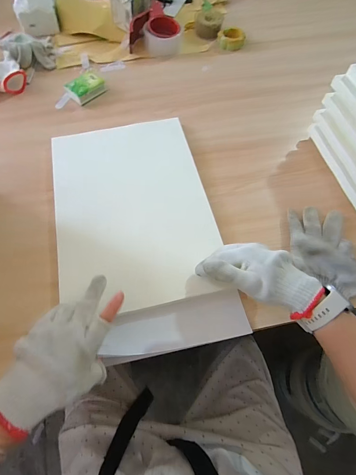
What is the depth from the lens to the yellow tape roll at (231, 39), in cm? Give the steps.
Opposite edges: (217, 39), (245, 39)
Physical size across the line of sight ≈ 7.3 cm
Size in the image = 245 - 217 = 28 px
Focal length ≈ 270 px
Depth = focal length * physical size / size in the image = 270 * 7.3 / 28 = 70.4 cm
